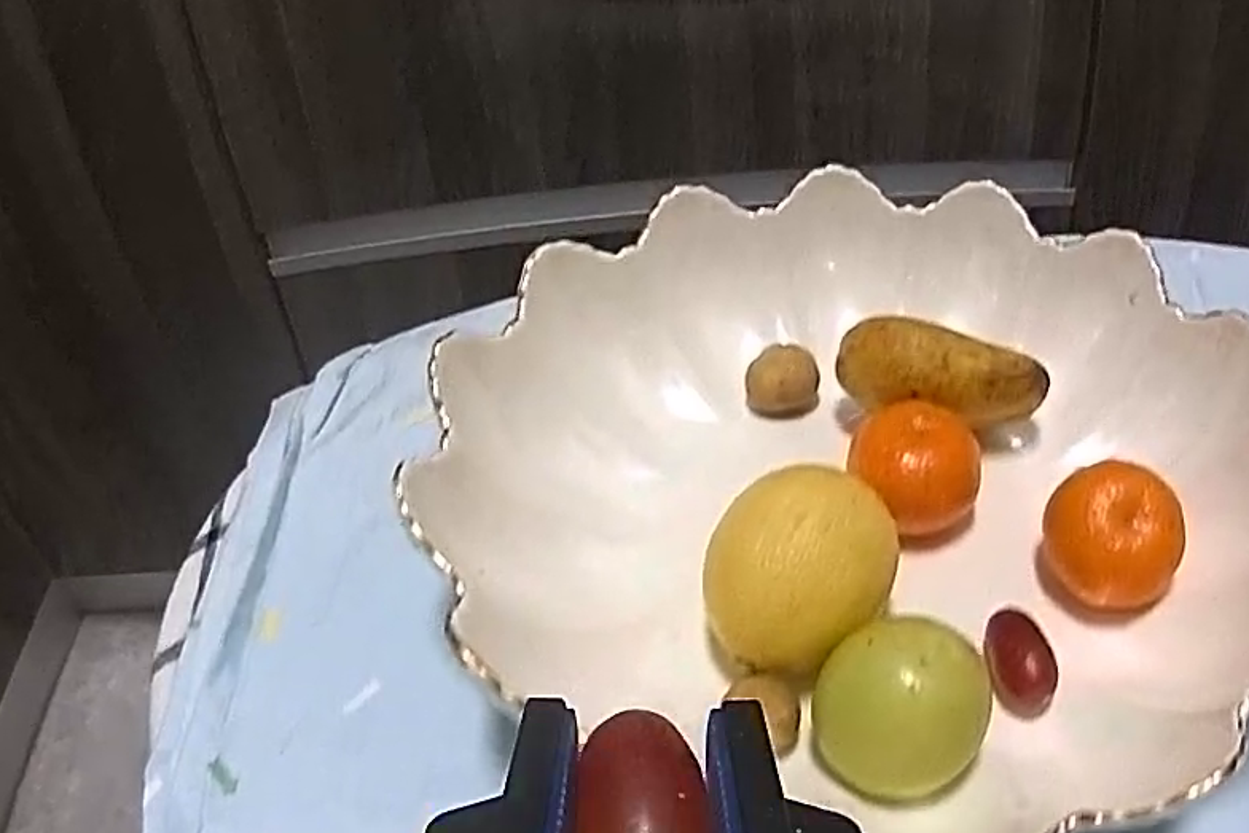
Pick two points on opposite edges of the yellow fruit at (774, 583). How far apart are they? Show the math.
True size ≈ 5.8 cm
Opposite edges: (716, 635), (874, 496)
Size in the image = √((874 - 716)² + (635 - 496)²) = 210 px
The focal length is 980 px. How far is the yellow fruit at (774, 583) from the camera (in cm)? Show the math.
Distance from the camera = focal length · true size / size in the image = 980 · 5.8 / 210 = 27.1 cm
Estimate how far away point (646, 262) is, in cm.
36.9
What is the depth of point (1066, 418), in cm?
34.5
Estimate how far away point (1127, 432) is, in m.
0.326
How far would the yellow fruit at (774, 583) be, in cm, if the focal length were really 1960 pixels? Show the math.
Distance from the camera = focal length · true size / size in the image = 1960 · 5.8 / 210 = 54.1 cm
